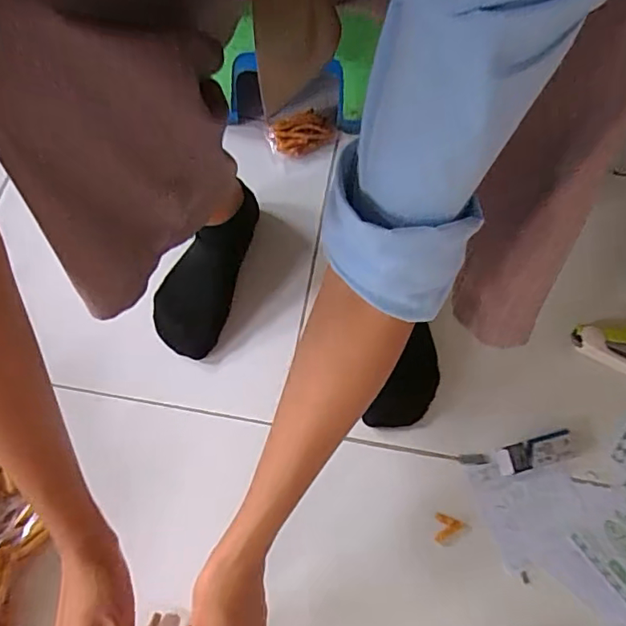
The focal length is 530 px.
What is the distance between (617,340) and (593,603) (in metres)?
0.267

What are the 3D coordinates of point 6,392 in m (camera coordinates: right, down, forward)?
(-0.184, 0.047, 0.316)

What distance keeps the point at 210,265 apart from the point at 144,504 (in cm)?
24.6

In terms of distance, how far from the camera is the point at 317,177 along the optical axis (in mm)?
684

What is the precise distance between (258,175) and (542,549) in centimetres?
52.1

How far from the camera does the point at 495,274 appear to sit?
1.061 ft

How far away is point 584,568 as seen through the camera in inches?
19.82

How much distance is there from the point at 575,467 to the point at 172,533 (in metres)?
0.408

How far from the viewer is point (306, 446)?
1.071 feet

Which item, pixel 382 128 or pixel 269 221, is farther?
pixel 269 221

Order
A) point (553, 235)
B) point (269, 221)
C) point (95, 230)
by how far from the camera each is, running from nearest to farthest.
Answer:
point (553, 235)
point (95, 230)
point (269, 221)

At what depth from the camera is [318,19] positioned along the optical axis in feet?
1.401

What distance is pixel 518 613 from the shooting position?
484mm

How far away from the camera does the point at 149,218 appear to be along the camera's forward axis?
416 millimetres

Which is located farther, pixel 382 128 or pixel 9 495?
pixel 9 495

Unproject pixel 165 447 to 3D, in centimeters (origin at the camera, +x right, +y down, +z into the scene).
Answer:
(-14.8, 13.5, 52.8)

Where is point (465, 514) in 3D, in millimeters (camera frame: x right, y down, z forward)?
(150, 198, 518)

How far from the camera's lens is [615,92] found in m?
0.242

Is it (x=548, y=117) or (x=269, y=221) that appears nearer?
(x=548, y=117)

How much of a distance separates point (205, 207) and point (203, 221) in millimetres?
18

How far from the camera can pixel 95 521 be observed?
0.377 metres

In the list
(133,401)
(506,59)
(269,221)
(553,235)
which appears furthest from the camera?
(269,221)

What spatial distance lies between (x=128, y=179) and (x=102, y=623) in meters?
0.307
